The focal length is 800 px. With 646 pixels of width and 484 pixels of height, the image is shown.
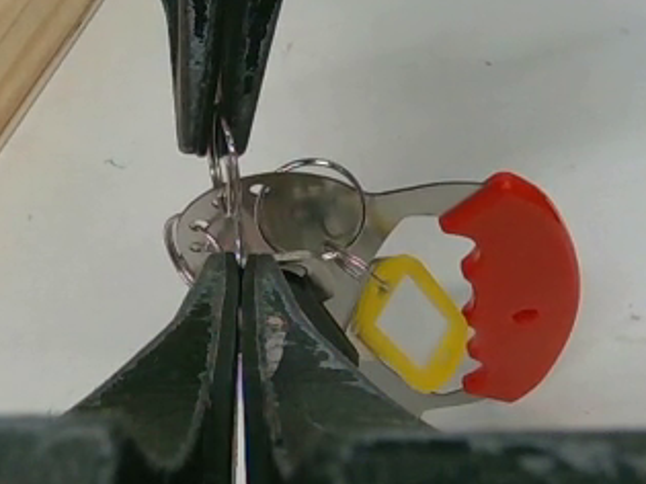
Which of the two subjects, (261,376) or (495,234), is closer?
(261,376)

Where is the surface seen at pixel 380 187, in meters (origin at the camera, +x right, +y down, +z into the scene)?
(0.023, -0.023, 0.332)

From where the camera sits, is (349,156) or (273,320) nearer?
(273,320)

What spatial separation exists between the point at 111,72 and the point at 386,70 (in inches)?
7.25

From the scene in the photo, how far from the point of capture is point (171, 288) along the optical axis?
0.356 meters

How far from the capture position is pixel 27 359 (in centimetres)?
37.6

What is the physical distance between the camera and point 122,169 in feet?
1.350

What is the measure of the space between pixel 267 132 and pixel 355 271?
0.726ft

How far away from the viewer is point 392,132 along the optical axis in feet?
1.125

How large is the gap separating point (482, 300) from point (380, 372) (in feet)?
0.099

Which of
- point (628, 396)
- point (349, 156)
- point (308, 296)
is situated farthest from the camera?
point (349, 156)

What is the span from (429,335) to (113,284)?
0.705ft

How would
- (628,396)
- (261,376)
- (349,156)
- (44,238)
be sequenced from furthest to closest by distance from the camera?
(44,238)
(349,156)
(628,396)
(261,376)

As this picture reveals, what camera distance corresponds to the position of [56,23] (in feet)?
1.578

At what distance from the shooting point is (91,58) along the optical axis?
47.7cm

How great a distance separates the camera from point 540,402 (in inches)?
10.39

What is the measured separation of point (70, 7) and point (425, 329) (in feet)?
1.254

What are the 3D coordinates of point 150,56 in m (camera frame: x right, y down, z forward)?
(-0.100, -0.107, 0.450)

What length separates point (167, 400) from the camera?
0.082 m

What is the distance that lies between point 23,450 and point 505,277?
0.168m

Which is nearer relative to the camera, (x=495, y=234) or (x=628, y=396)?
(x=495, y=234)

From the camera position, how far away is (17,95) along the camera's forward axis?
1.549ft

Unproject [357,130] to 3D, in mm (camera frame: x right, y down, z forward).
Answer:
(15, -50, 353)
